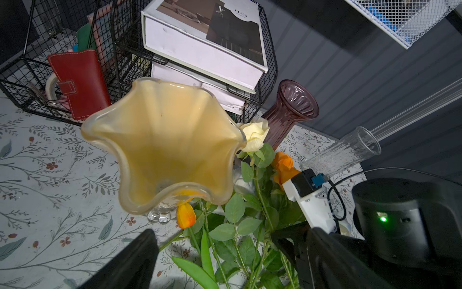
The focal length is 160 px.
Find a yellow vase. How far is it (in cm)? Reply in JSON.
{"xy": [172, 136], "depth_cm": 23.2}
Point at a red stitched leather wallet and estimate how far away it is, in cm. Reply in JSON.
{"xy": [76, 67], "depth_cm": 27.6}
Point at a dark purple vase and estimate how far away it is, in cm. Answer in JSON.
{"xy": [289, 109], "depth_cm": 30.0}
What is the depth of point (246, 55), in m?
0.235
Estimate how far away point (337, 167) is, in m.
0.460
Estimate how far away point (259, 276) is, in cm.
32.9
